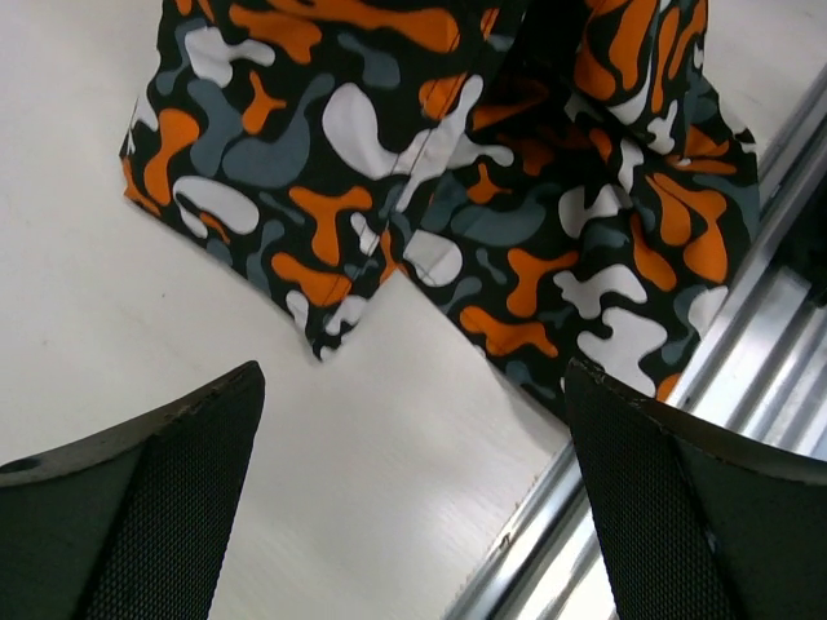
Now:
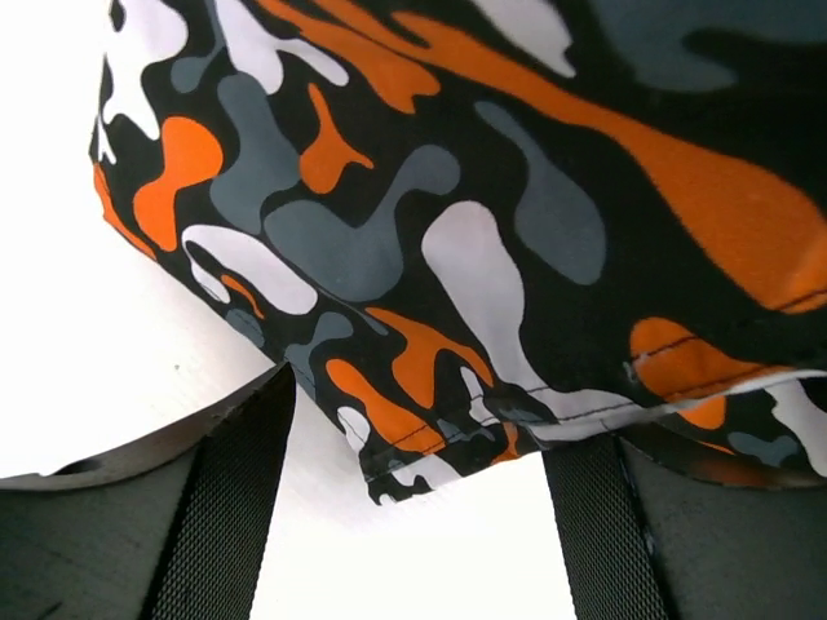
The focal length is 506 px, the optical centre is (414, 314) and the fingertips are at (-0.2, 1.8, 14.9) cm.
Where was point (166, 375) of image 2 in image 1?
[156, 299]
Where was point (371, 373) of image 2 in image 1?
[300, 255]
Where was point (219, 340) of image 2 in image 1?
[199, 268]
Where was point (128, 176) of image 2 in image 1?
[141, 159]
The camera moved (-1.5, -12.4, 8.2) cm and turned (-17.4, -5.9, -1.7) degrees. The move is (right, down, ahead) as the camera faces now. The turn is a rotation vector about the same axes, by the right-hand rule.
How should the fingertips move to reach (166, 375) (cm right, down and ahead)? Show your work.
Same point in image 1: (156, 299)
Lens distortion: small
With the camera's turn undone = (156, 299) rotated by (17.4, 5.9, 1.7) degrees = (209, 136)
Disparity in y = 136 - 375 = -239 px
Pixels from centre = 136 - 314 = -178 px
Depth = (focal length * move down - pixels from centre * move ahead) / disparity = (506 * (-12.4) - (-178) * 8.2) / (-239) = (-6274.4 - (-1459.6)) / (-239) = -4814.8 / (-239) = 20.1 cm
Right of the camera = (x - centre x) * depth / focal length = (166 - 414) * 20.1 / 506 = -9.9 cm
Down from the camera = (y - centre y) * depth / focal length = (375 - 314) * 20.1 / 506 = 2.4 cm
Offset = (right, down, depth) - fingertips = (-9.9, 2.4, 20.1) - (-0.2, 1.8, 14.9) = (-9.7, 0.6, 5.2) cm
Would closing now pinch that exact spot? no
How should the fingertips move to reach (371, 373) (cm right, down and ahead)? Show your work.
Same point in image 1: (300, 255)
Lens distortion: small
With the camera's turn undone = (300, 255) rotated by (17.4, 5.9, 1.7) degrees = (351, 88)
Disparity in y = 88 - 373 = -285 px
Pixels from centre = 88 - 314 = -226 px
Depth = (focal length * move down - pixels from centre * move ahead) / disparity = (506 * (-12.4) - (-226) * 8.2) / (-285) = (-6274.4 - (-1853.2)) / (-285) = -4421.2 / (-285) = 15.5 cm
Right of the camera = (x - centre x) * depth / focal length = (371 - 414) * 15.5 / 506 = -1.3 cm
Down from the camera = (y - centre y) * depth / focal length = (373 - 314) * 15.5 / 506 = 1.8 cm
Offset = (right, down, depth) - fingertips = (-1.3, 1.8, 15.5) - (-0.2, 1.8, 14.9) = (-1.1, 0.0, 0.6) cm
Would closing now pinch that exact spot? yes
